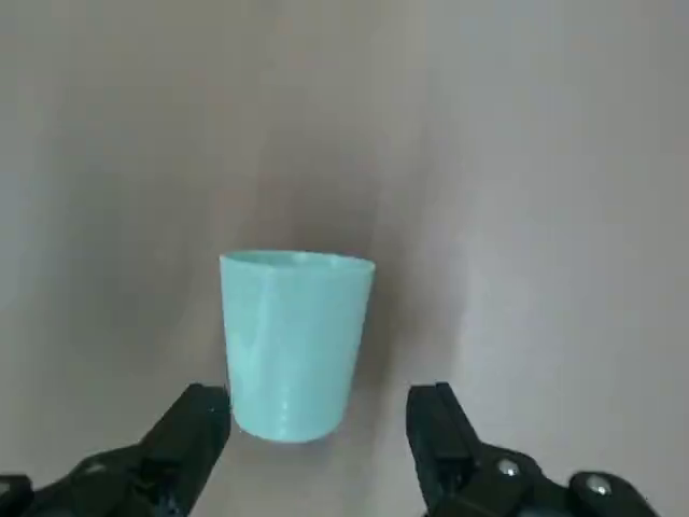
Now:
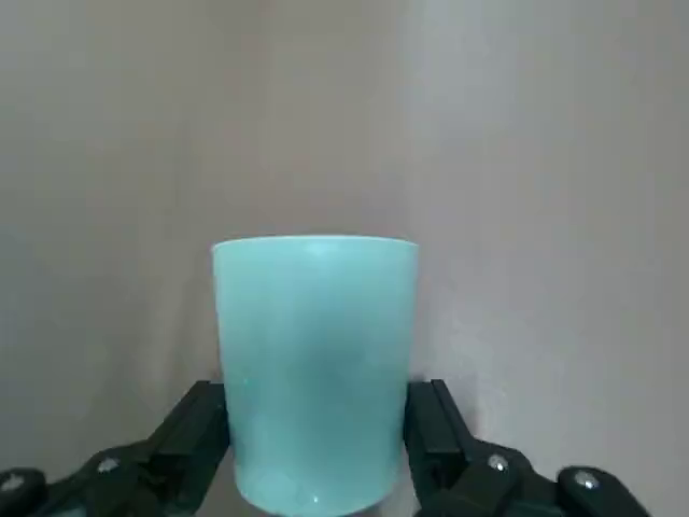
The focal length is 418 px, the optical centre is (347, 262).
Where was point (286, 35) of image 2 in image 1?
[293, 50]
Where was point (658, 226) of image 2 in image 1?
[579, 253]
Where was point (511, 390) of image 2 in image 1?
[437, 367]
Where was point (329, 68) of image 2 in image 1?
[327, 86]
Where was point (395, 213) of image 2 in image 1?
[367, 222]
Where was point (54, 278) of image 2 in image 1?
[108, 249]
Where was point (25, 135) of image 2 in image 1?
[81, 129]
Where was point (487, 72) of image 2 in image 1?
[462, 101]
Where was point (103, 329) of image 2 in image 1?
[144, 291]
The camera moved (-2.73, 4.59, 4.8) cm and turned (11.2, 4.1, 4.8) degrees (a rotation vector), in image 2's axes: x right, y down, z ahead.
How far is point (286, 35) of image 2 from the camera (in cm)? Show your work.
Same point in image 1: (293, 50)
Lens distortion: small
Corrected for the turn = (293, 50) rotated by (-11.2, -4.1, -4.8) degrees = (254, 149)
Parallax in y = 149 - 35 = 114 px
Pixels from centre = 149 - 262 = -113 px
Depth = (focal length · move down - pixels from centre · move ahead) / parallax = (418 · 4.59 - (-113) · 4.8) / 114 = (1918.62 - (-542.4)) / 114 = 2461.02 / 114 = 21.6 cm
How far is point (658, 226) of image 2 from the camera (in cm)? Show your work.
Same point in image 1: (579, 253)
Lens distortion: small
Corrected for the turn = (579, 253) rotated by (-11.2, -4.1, -4.8) degrees = (545, 316)
Parallax in x = 545 - 658 = -113 px
Pixels from centre = 545 - 347 = 198 px
Depth = (focal length · move right - pixels from centre · move ahead) / parallax = (418 · (-2.73) - 198 · 4.8) / (-113) = (-1141.14 - 950.4) / (-113) = -2091.54 / (-113) = 18.5 cm
